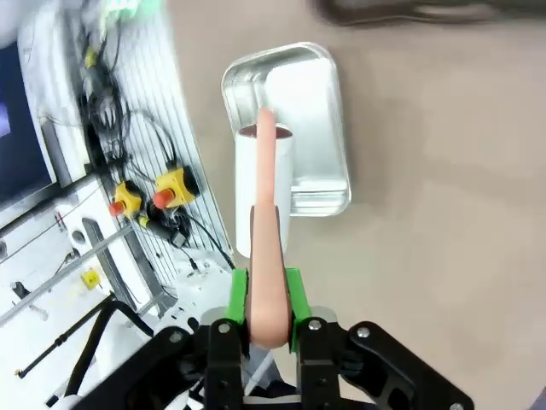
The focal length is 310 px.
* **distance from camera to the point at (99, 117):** 30.3 in
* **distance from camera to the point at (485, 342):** 14.8 in
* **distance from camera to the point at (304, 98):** 13.8 in
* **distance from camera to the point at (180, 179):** 26.6 in
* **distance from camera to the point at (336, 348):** 3.9 in
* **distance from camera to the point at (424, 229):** 14.0 in
